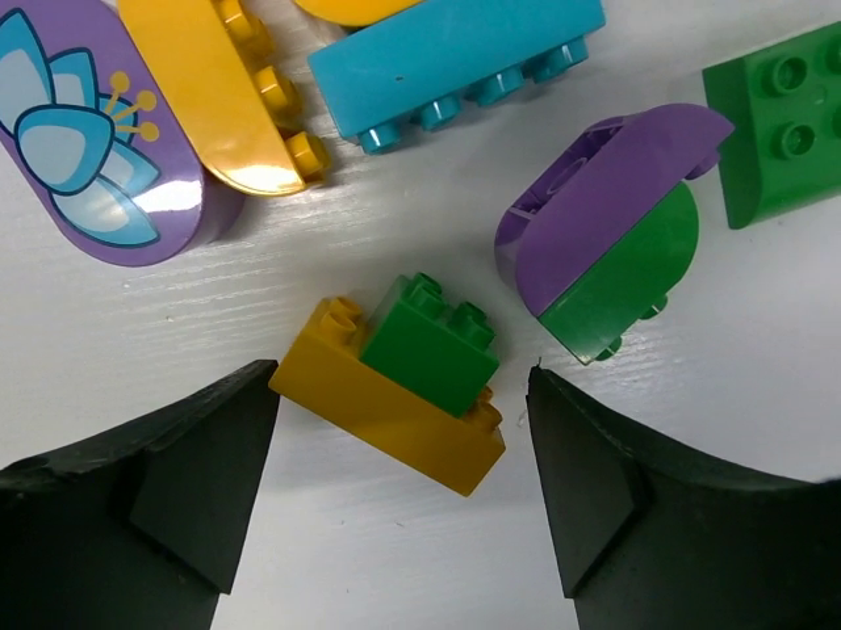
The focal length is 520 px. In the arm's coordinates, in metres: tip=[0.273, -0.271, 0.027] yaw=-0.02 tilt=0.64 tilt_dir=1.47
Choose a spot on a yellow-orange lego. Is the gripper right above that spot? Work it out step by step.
Yellow-orange lego: pixel (322, 374)
Spot straight below the gripper: (399, 377)
Gap right in the image ≈ -0.019 m
Gap up in the image ≈ 0.008 m
Image right, in the arm's axes = (cos(yaw), sin(yaw)) = (cos(-0.02), sin(-0.02)) = (1.000, -0.020)
Image up, in the arm's axes = (-sin(yaw), cos(yaw)) = (0.020, 1.000)
Move = gap right · image right + gap up · image up = -0.019 · (1.000, -0.020) + 0.008 · (0.020, 1.000) = (-0.019, 0.008) m
New position = tip + move = (0.273, -0.271) + (-0.019, 0.008) = (0.254, -0.263) m
Distance to move = √((-0.019)² + 0.008²) = 0.021 m
Lined up (within 0.02 m)? 0.021 ≥ 0.02, so no
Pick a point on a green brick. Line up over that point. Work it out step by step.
Green brick: pixel (778, 92)
Spot straight below the gripper: (399, 377)
Gap right in the image ≈ 0.093 m
Gap up in the image ≈ 0.077 m
Image right, in the arm's axes = (cos(yaw), sin(yaw)) = (cos(-0.02), sin(-0.02)) = (1.000, -0.020)
Image up, in the arm's axes = (-sin(yaw), cos(yaw)) = (0.020, 1.000)
Move = gap right · image right + gap up · image up = 0.093 · (1.000, -0.020) + 0.077 · (0.020, 1.000) = (0.095, 0.075) m
New position = tip + move = (0.273, -0.271) + (0.095, 0.075) = (0.368, -0.196) m
Distance to move = √(0.095² + 0.075²) = 0.121 m
Lined up already (within 0.02 m)? 0.121 ≥ 0.02, so no
